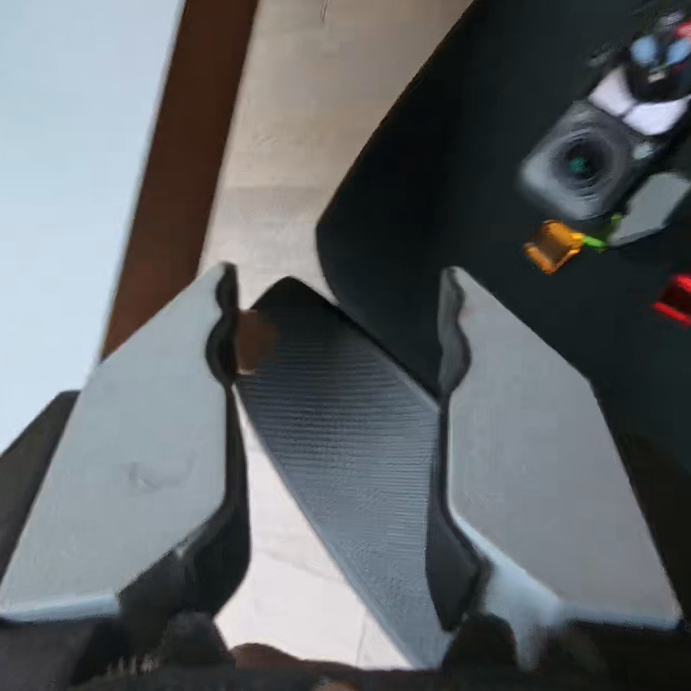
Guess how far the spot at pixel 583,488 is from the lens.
7.7 centimetres
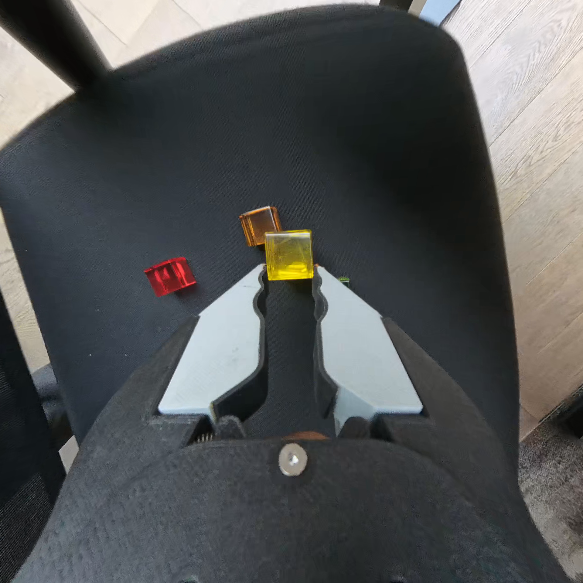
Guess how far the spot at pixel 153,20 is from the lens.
59.5 centimetres
